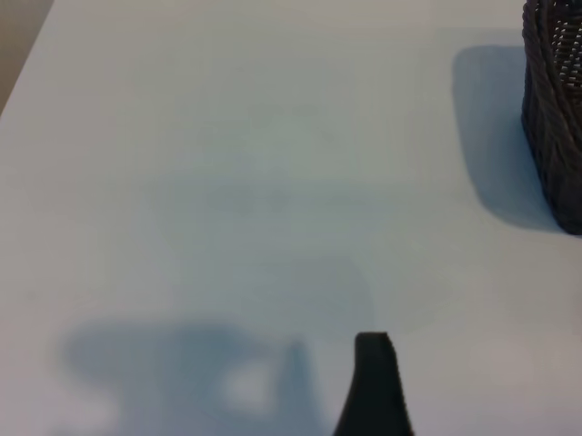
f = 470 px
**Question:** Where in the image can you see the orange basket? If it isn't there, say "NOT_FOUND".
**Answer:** NOT_FOUND

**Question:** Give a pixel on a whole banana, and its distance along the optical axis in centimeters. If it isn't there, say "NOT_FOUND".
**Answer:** NOT_FOUND

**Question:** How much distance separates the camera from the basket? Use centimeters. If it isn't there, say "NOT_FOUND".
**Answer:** approx. 27.9 centimetres

